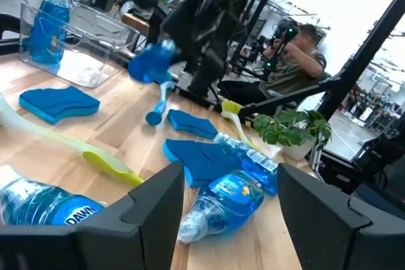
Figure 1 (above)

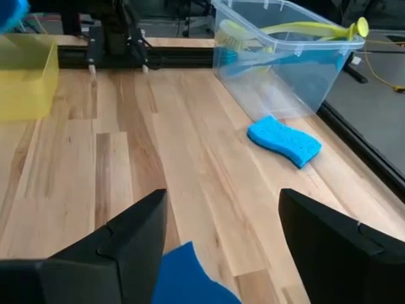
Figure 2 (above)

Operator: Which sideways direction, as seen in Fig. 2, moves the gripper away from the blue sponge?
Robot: left
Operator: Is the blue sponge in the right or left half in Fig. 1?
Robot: left
